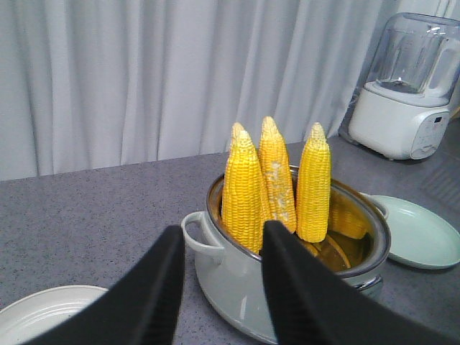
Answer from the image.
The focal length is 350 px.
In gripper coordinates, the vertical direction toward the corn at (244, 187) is down.
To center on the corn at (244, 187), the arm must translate right.
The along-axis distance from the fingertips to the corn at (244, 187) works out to 0.280 m.
